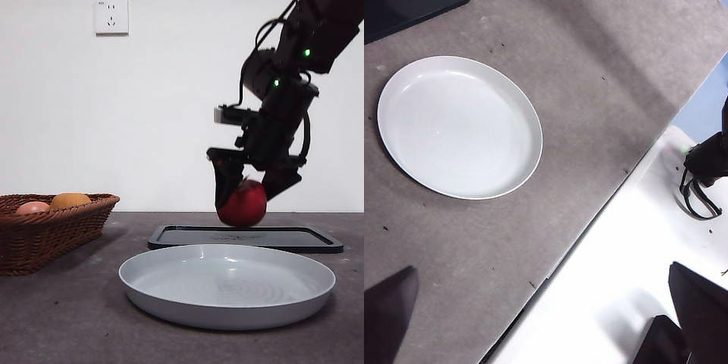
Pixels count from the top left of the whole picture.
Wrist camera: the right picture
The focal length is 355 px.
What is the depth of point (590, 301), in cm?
41.0
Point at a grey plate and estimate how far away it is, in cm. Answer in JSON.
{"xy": [458, 126], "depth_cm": 41.7}
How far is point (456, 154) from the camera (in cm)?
40.1
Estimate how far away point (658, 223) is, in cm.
50.4
